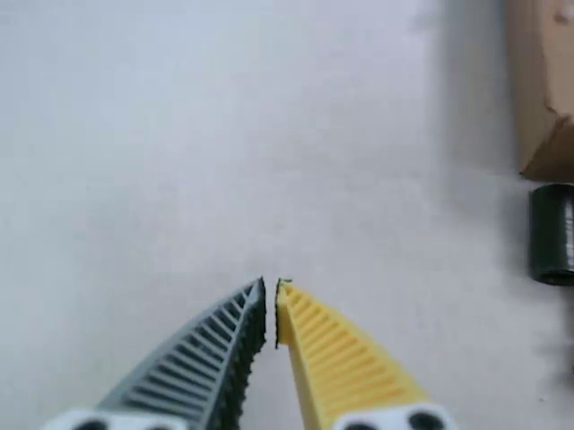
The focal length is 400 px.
The distance between the camera and pixel [420, 297] comes out to 17.8 cm.
The distance between the camera and pixel [131, 289] comes out to 19.1 cm.
The distance between the camera and pixel [93, 182] comes out to 21.9 cm.
The distance between the camera and pixel [451, 116] comes out to 21.7 cm.
